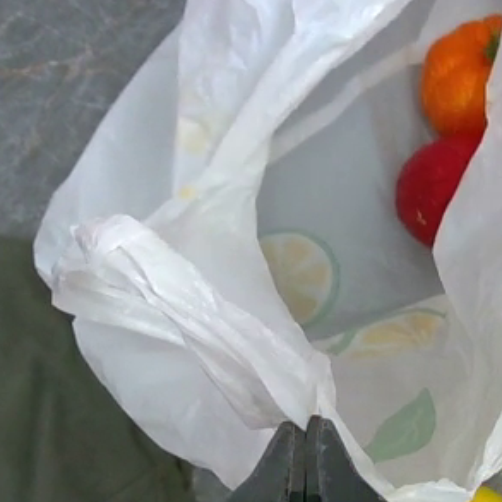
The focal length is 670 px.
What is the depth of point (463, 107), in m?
0.361
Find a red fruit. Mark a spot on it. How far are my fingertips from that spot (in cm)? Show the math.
Where the fingertips would meet: at (306, 435), depth ≈ 14.9 cm
Red fruit: at (432, 173), depth ≈ 35.8 cm
Forward = object depth − fingertip depth = 35.8 − 14.9 = 20.9 cm
Right of the fingertips ≈ 6.5 cm
Down from the fingertips ≈ -11.3 cm
Total distance = √(forward² + right² + down²) = √(20.9² + 6.5² + (-11.3)²) = 24.6 cm
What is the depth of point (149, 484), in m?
0.347
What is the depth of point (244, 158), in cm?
27.8
